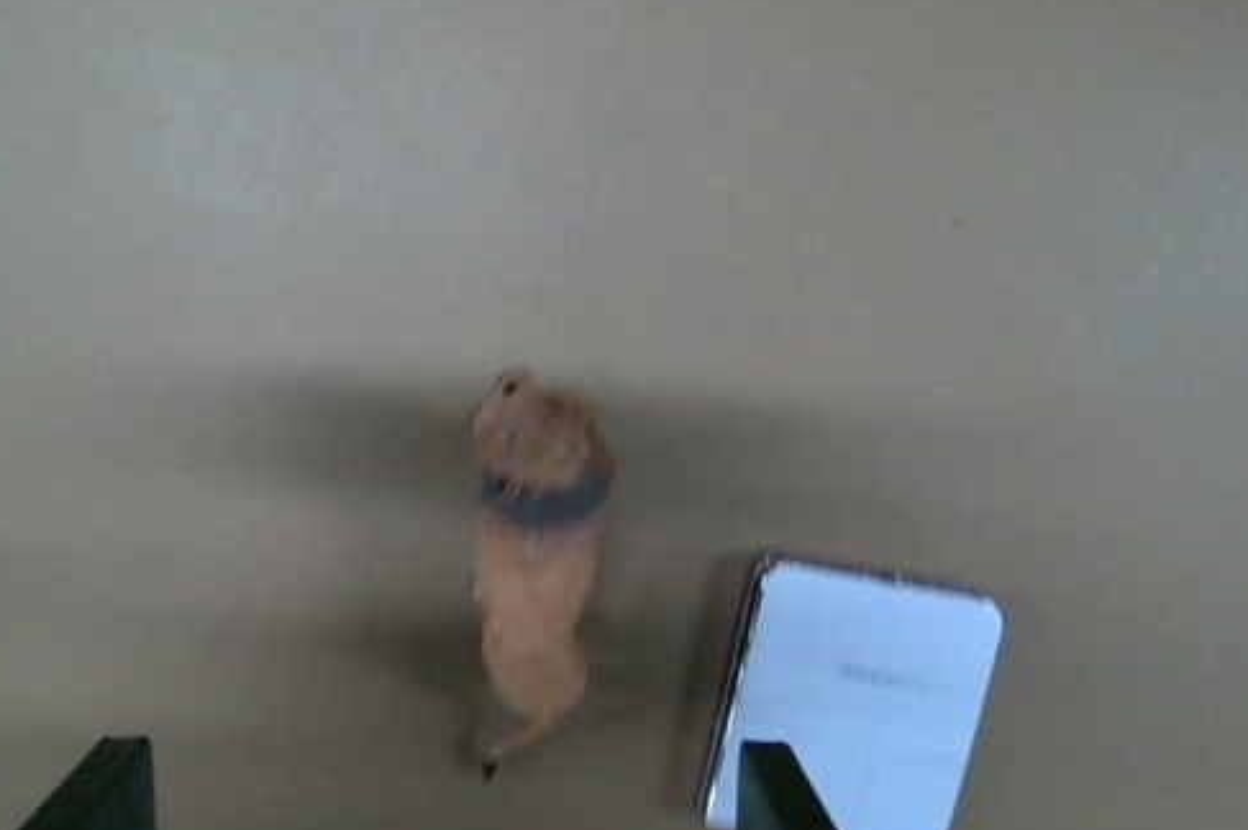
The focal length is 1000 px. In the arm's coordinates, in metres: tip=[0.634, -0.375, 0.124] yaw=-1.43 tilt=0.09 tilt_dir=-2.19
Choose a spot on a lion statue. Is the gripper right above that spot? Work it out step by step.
Lion statue: at (534, 564)
Spot straight below the gripper: (446, 531)
Gap right in the picture ≈ 0.021 m
Gap up in the picture ≈ 0.009 m, after correcting for the viewing angle (in raw pixels, the point is below the landing spot)
Picture right, in the arm's axes = (cos(yaw), sin(yaw)) = (cos(-1.43), sin(-1.43)) = (0.140, -0.990)
Picture up, in the arm's axes = (-sin(yaw), cos(yaw)) = (0.990, 0.140)
Move = gap right * picture right + gap up * picture up = 0.021 * (0.140, -0.990) + 0.009 * (0.990, 0.140) = (0.012, -0.020) m
Target = tip + move = (0.634, -0.375) + (0.012, -0.020) = (0.646, -0.395) m
Length of the move = sqrt(0.012^2 + (-0.020)^2) = 0.023 m
Lined up (within 0.02 m)? 0.023 >= 0.02, so no
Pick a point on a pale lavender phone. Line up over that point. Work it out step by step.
Pale lavender phone: at (859, 713)
Spot straight below the gripper: (446, 531)
Gap right in the picture ≈ 0.123 m
Gap up in the picture ≈ -0.058 m
Picture right, in the arm's axes = (cos(yaw), sin(yaw)) = (cos(-1.43), sin(-1.43)) = (0.140, -0.990)
Picture up, in the arm's axes = (-sin(yaw), cos(yaw)) = (0.990, 0.140)
Move = gap right * picture right + gap up * picture up = 0.123 * (0.140, -0.990) + (-0.058) * (0.990, 0.140) = (-0.040, -0.130) m
Target = tip + move = (0.634, -0.375) + (-0.040, -0.130) = (0.594, -0.505) m
Length of the move = sqrt((-0.040)^2 + (-0.130)^2) = 0.136 m
Lined up before moving (within 0.02 m)? 0.136 >= 0.02, so no
